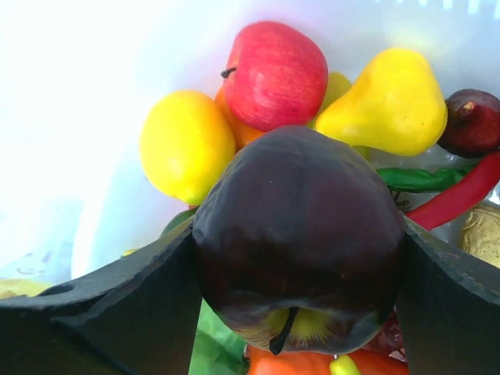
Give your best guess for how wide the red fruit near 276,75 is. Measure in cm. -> around 7.1 cm
